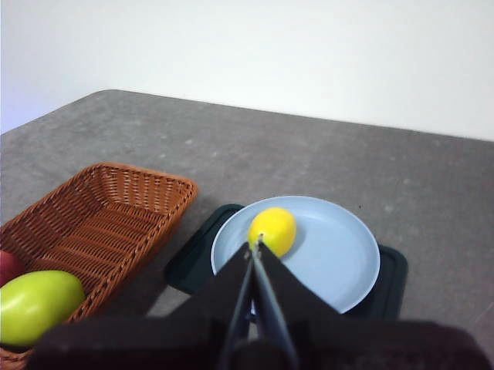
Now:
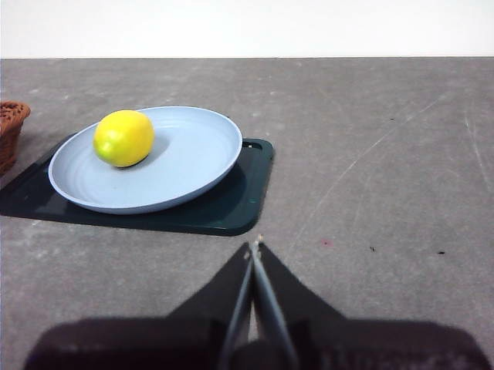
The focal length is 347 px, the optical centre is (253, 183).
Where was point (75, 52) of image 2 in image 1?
[221, 100]
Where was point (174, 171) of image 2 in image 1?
[310, 273]
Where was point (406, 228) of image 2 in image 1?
out of view
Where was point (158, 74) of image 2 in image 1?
[293, 137]
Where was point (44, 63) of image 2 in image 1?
[195, 108]
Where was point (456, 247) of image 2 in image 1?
out of view
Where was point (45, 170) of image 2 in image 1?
[204, 243]
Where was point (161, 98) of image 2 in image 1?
[296, 169]
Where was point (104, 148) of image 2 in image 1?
hidden
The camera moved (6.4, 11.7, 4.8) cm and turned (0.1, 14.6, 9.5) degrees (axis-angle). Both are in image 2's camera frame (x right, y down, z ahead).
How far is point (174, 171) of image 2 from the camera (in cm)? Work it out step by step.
Same point in image 1: (310, 273)
Lens distortion: small
Without the rotation = (310, 273) rotated by (-0.1, -14.6, -9.5) degrees = (235, 269)
Disparity in y = 269 - 171 = 98 px
Pixels from centre = 269 - 183 = 86 px
Depth = (focal length · move down - pixels from centre · move ahead) / disparity = (347 · 11.7 - 86 · 4.8) / 98 = (4059.9 - 412.8) / 98 = 3647.1 / 98 = 37.2 cm
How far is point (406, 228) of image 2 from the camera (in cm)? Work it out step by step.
Same point in image 1: out of view, so can't triangulate
Estimated depth ≈ 30.2 cm
